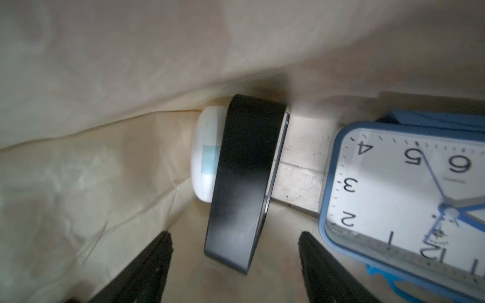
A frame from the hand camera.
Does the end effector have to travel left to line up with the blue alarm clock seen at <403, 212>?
nope

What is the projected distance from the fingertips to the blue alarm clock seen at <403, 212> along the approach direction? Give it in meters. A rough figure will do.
0.03

